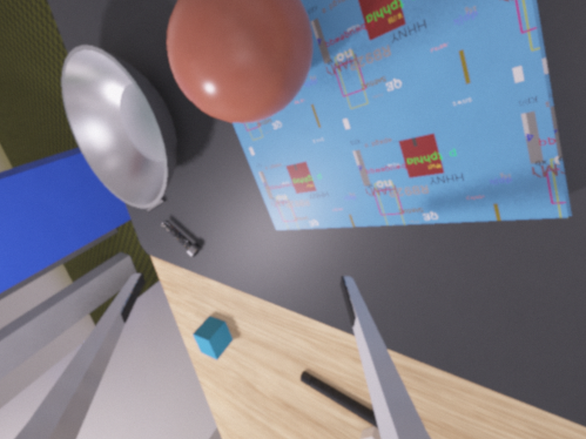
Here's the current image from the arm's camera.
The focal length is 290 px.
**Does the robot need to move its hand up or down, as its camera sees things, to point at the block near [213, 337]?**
down

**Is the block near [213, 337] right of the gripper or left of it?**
left

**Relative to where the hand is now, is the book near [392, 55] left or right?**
right

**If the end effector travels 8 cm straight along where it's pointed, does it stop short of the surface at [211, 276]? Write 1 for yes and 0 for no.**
1

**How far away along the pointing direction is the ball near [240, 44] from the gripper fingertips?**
approx. 0.6 cm

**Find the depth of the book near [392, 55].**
approx. 11.3 cm

